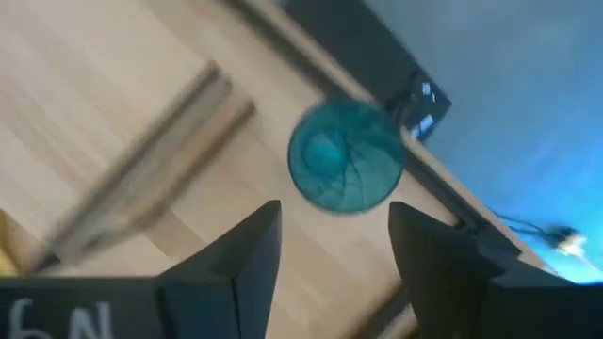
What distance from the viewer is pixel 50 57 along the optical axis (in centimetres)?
37.4

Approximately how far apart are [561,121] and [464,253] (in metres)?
1.571

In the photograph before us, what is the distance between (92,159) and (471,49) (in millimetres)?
1334

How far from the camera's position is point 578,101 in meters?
1.240

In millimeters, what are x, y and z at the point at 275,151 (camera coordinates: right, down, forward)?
(-33, -22, 396)

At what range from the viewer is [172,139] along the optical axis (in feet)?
1.270

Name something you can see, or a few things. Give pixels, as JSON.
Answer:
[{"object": "teal tumbler", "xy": [346, 156]}]

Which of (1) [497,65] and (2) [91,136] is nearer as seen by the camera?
(2) [91,136]

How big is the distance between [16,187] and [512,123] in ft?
4.911

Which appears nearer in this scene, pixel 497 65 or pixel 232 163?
pixel 232 163

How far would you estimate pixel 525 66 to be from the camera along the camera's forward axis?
122.4 centimetres

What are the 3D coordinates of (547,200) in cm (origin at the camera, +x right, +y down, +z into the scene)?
(102.4, 13.1, 126.4)

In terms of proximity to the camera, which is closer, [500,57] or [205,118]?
[205,118]

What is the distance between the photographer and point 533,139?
1.245 meters

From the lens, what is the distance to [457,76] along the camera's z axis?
3.991 feet

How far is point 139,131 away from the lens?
0.385m

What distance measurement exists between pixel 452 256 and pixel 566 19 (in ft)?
5.416

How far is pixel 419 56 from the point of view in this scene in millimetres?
1206
